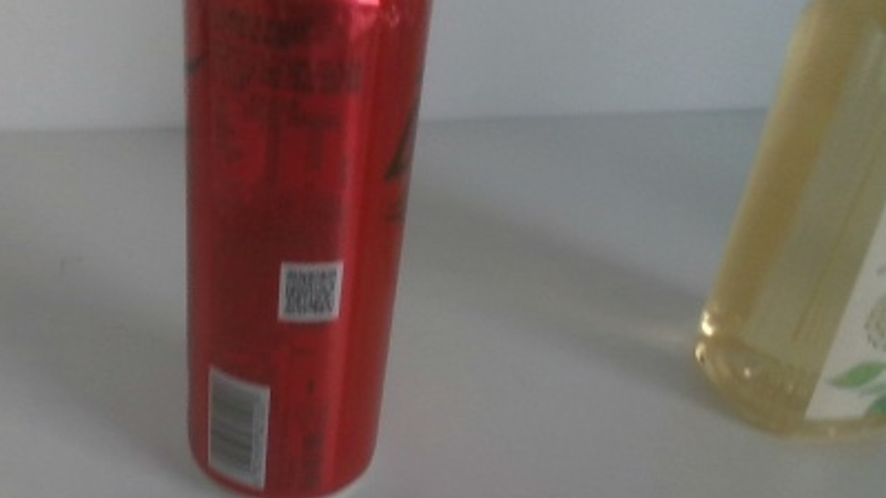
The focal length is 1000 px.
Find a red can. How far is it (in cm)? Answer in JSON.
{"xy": [295, 224], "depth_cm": 22.3}
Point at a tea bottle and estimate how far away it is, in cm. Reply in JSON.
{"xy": [884, 204], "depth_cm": 29.1}
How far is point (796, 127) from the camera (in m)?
0.31
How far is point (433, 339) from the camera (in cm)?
36.7
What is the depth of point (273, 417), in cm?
25.9
